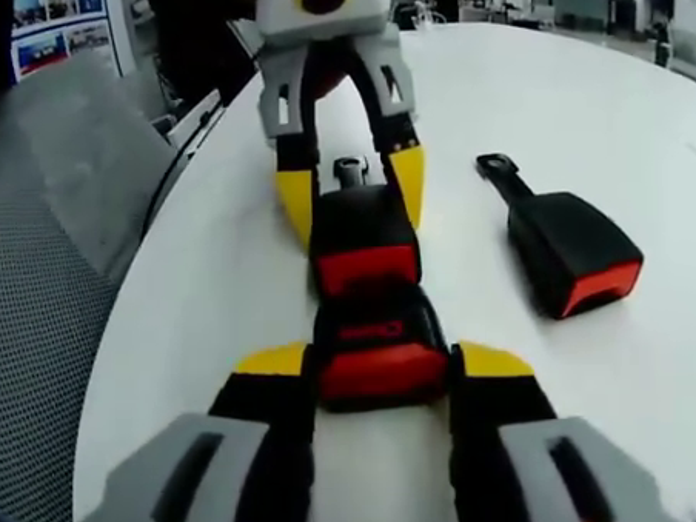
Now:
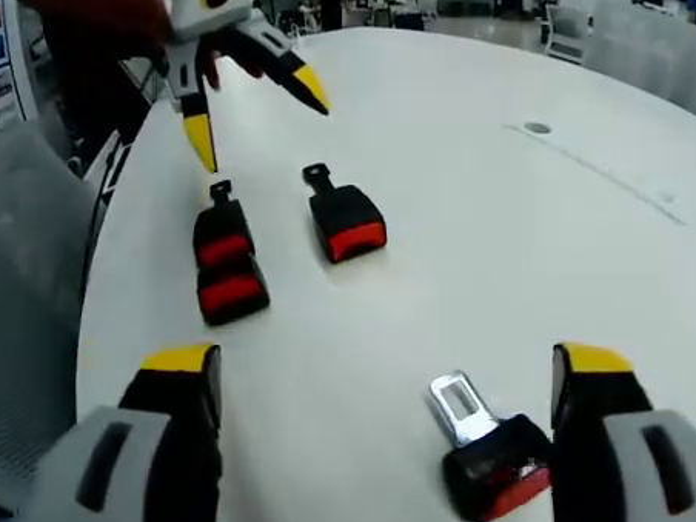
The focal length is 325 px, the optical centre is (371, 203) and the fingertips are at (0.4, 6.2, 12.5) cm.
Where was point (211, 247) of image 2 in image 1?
[344, 257]
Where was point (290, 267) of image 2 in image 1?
[478, 313]
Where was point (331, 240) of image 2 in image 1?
[576, 285]
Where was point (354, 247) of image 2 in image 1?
[595, 296]
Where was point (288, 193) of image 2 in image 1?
[459, 188]
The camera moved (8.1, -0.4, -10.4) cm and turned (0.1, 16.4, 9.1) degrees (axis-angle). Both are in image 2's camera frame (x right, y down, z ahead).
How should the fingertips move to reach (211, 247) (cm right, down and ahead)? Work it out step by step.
In image 1: (344, 257)
Lens distortion: too large to triangulate
Depth ≈ 23.3 cm
Right of the camera ≈ -12.6 cm
Down from the camera ≈ 3.4 cm
Offset = (right, down, depth) - fingertips = (-12.6, 3.4, 23.3) - (0.4, 6.2, 12.5) = (-13.0, -2.8, 10.8) cm
Between the fingers? no
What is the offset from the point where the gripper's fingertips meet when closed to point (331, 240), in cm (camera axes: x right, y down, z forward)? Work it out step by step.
In image 1: (576, 285)
Lens distortion: too large to triangulate
Depth ≈ 23.5 cm
Right of the camera = (x - centre x) × depth / focal length = (331 - 371) × 23.5 / 325 = -2.9 cm
Down from the camera = (y - centre y) × depth / focal length = (240 - 203) × 23.5 / 325 = 2.7 cm
Offset = (right, down, depth) - fingertips = (-2.9, 2.7, 23.5) - (0.4, 6.2, 12.5) = (-3.3, -3.5, 11.0) cm
Between the fingers? no
